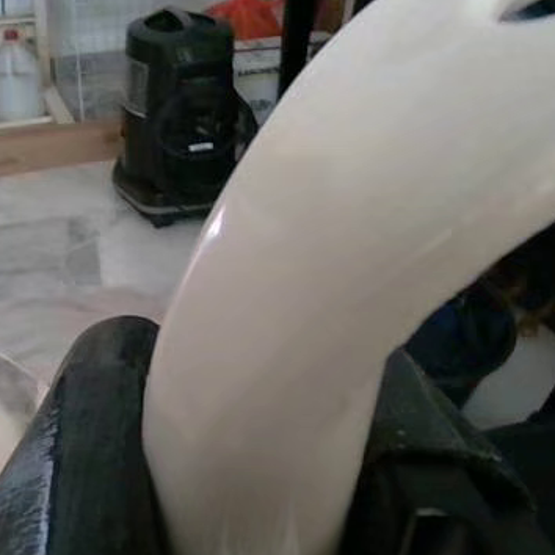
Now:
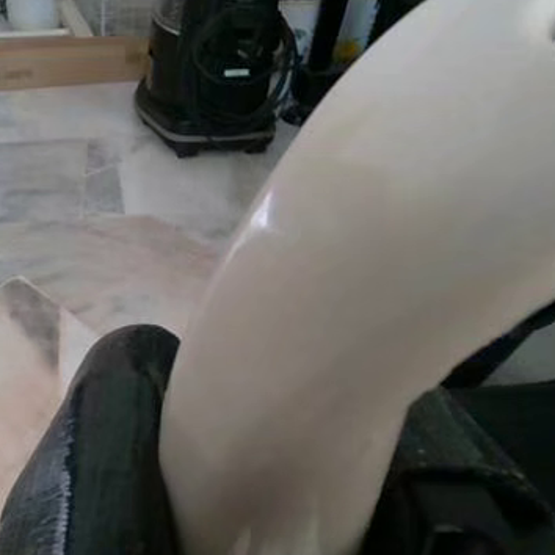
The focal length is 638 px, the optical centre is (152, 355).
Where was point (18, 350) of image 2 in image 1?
out of view
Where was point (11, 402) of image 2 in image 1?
out of view
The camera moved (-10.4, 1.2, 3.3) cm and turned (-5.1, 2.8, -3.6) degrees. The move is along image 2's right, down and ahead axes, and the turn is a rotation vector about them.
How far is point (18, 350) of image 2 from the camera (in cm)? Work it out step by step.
In image 1: out of view, so can't triangulate
Depth: about 105.8 cm
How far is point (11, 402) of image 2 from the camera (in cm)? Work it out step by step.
In image 1: out of view, so can't triangulate
Depth: about 99.1 cm
